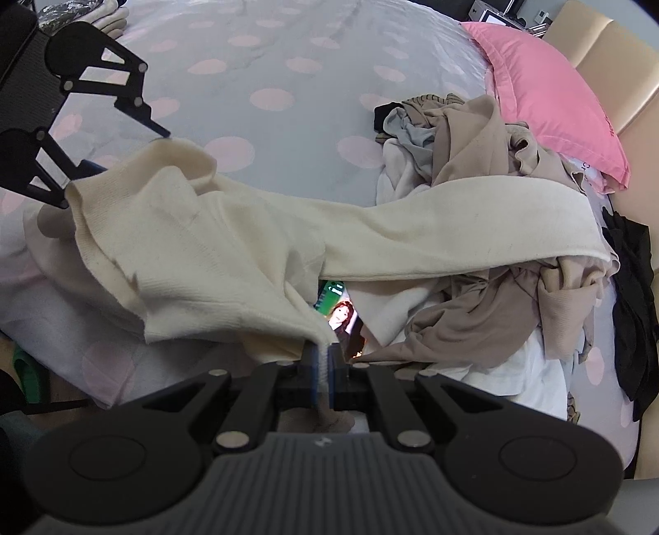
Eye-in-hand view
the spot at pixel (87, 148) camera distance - 328 millimetres.
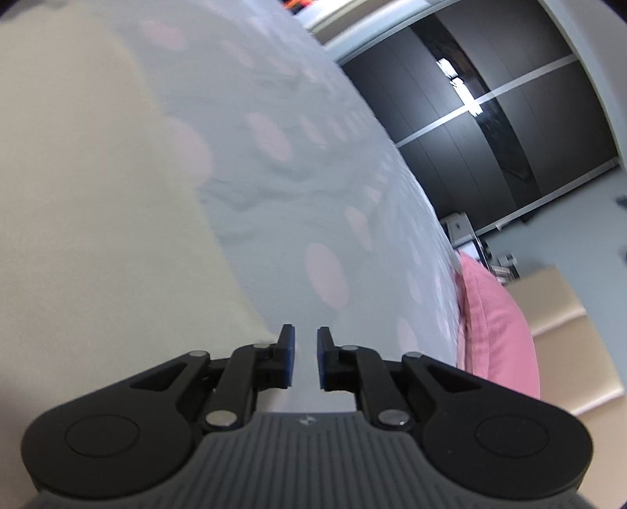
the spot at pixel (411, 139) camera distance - 2010 millimetres.
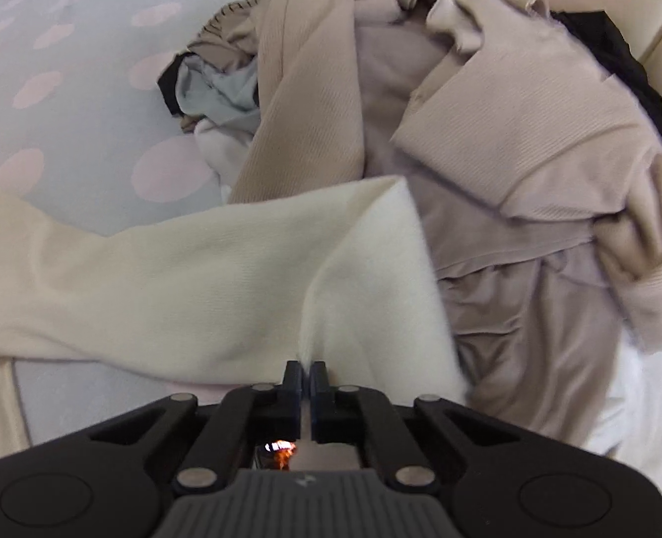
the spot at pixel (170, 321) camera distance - 191 millimetres.
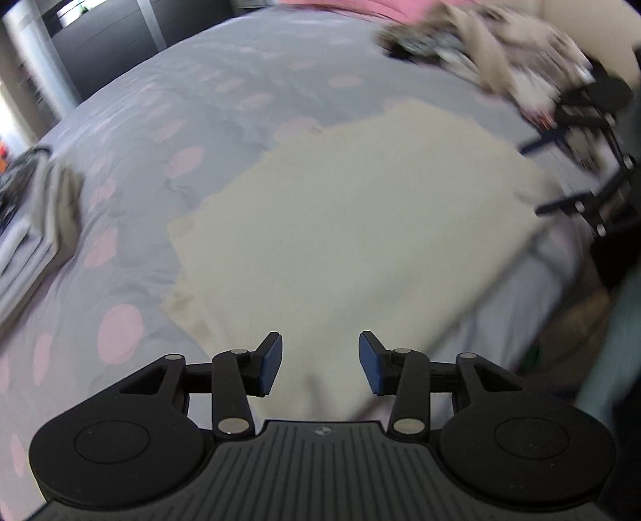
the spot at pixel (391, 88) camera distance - 452 millimetres.
